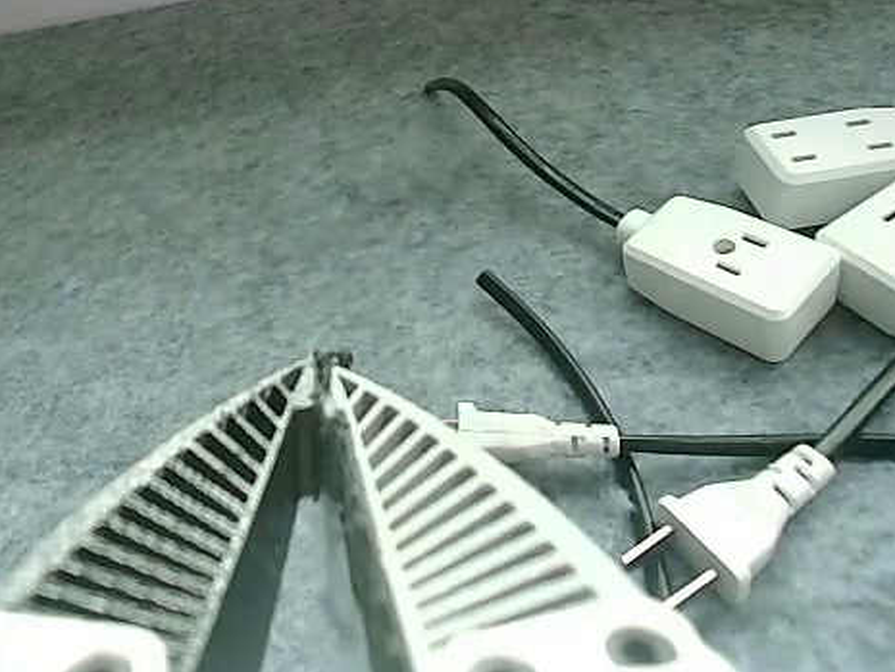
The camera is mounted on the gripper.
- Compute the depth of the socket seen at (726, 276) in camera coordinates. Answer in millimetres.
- 224 mm
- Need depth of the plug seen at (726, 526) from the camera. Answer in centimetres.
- 18.6 cm
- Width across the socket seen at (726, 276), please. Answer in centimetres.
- 3.3 cm
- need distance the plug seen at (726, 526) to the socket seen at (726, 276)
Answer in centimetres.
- 6.7 cm
